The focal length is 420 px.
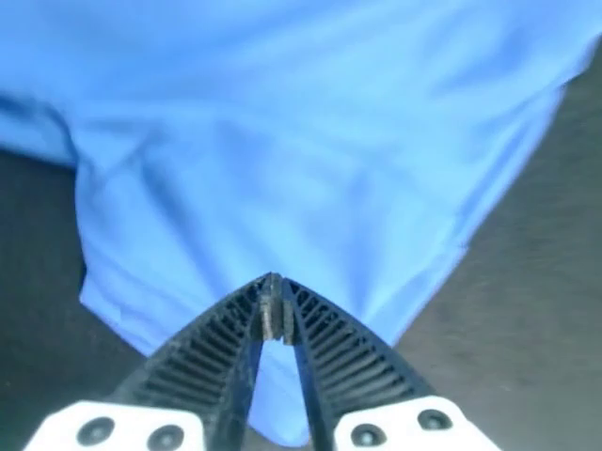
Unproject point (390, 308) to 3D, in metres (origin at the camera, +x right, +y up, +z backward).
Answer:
(0.032, -0.033, -0.169)

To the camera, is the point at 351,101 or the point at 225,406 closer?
the point at 225,406

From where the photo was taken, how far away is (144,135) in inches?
6.11

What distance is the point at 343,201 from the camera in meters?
0.163

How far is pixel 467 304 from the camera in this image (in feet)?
0.567

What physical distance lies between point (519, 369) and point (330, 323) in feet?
0.387

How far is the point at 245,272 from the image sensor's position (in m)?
0.160

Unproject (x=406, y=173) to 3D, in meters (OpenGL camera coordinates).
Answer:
(0.037, 0.020, -0.163)

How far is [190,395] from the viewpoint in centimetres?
8.3

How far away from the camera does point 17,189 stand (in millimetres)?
148

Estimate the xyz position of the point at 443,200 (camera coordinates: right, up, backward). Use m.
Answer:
(0.052, 0.010, -0.166)

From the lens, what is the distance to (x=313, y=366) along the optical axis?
9.2 cm

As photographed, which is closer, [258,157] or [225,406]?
[225,406]

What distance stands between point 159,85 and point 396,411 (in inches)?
5.28

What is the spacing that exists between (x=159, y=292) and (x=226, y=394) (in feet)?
0.273

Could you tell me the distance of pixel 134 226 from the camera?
15.6 cm

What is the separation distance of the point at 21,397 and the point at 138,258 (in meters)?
0.069

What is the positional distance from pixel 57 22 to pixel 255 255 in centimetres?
10.9

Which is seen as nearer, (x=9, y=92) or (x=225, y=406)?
(x=225, y=406)

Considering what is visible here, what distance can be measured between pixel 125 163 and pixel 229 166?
1.46 inches

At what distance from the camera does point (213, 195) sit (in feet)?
0.520
